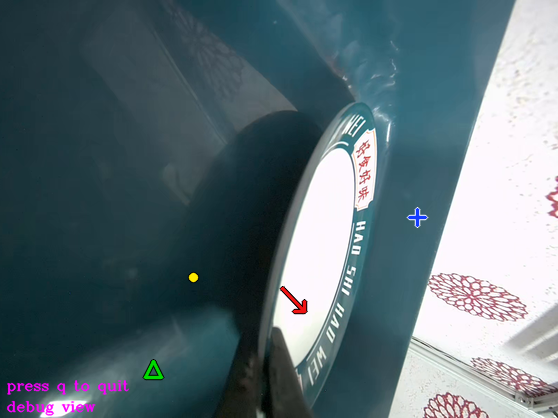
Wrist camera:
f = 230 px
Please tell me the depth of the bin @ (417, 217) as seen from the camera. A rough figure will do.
9 inches
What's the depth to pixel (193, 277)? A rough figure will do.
4 inches
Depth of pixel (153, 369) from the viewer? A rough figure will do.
3 inches
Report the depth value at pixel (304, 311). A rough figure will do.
6 inches
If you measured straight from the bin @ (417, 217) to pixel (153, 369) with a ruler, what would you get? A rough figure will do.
9 inches
